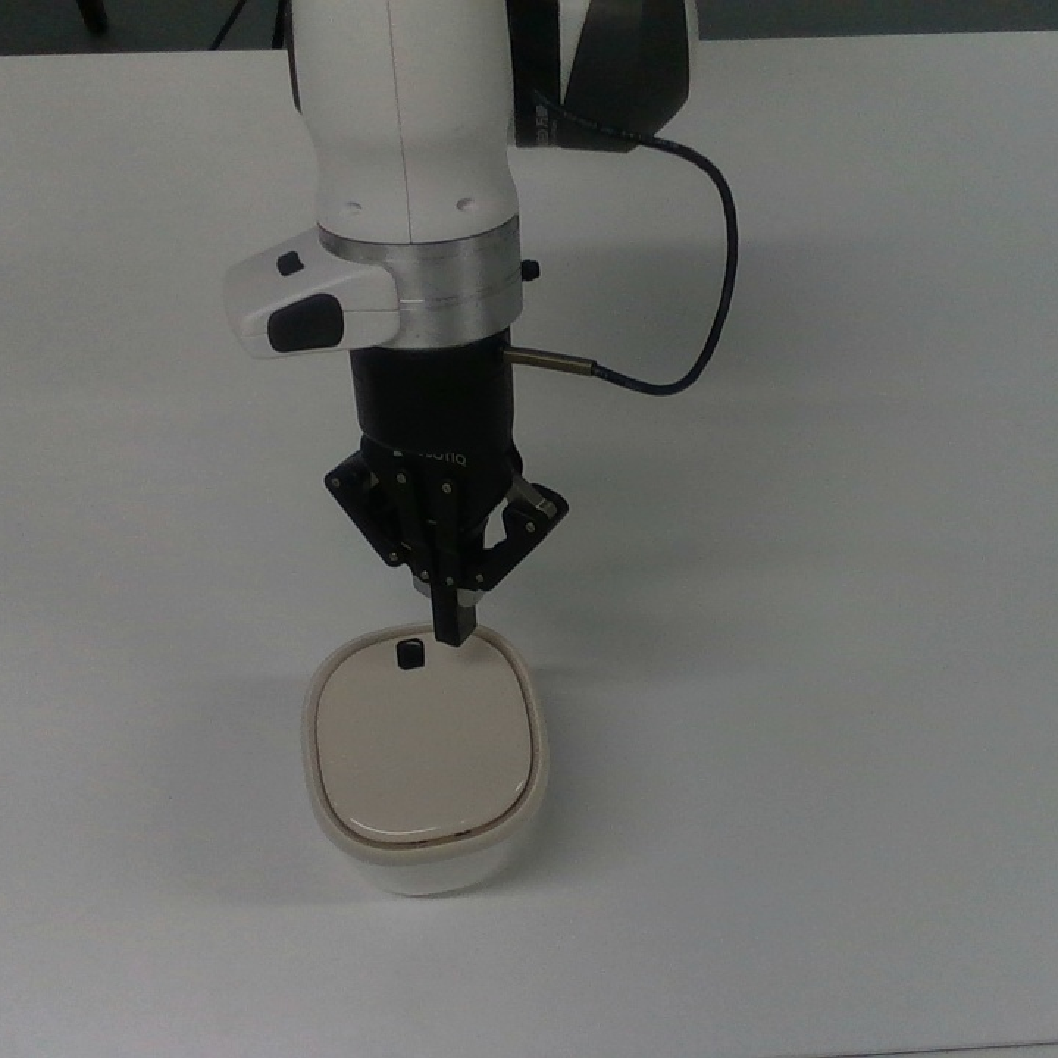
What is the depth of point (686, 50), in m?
0.595
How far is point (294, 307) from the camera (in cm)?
54.0
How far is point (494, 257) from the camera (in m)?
0.553
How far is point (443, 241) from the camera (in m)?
0.535
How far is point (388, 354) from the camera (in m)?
0.581
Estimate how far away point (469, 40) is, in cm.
50.3
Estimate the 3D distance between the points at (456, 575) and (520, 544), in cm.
4.6
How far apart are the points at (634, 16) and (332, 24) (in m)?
0.144
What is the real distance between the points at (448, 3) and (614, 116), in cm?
12.5
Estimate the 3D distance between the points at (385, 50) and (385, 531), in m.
0.247
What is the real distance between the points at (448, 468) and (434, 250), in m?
0.120
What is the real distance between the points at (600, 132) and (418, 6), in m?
0.142
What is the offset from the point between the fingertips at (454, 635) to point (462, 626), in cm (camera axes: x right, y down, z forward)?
0.5, -0.6, -1.6
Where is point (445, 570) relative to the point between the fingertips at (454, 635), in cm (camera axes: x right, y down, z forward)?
-0.1, -3.5, -3.7
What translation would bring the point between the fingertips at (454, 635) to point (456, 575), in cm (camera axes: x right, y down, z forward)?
0.4, -3.3, -3.9
